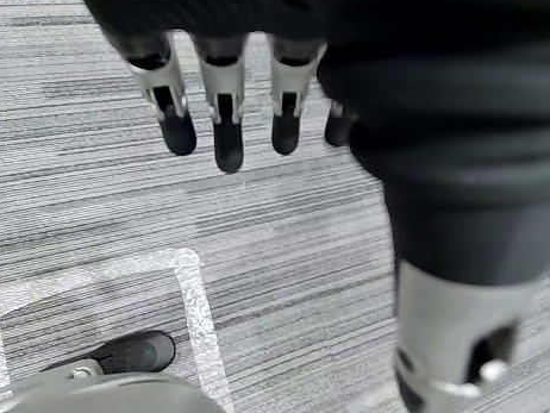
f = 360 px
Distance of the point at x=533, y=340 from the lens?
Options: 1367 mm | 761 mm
761 mm
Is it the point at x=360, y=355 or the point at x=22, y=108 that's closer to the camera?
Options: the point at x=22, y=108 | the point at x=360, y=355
the point at x=22, y=108
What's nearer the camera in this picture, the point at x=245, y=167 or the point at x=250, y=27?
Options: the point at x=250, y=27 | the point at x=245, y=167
the point at x=250, y=27
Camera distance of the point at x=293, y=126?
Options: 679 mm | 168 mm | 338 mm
168 mm
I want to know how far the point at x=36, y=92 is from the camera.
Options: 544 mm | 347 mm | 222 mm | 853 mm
544 mm
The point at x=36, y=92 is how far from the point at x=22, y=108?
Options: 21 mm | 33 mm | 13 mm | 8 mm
33 mm
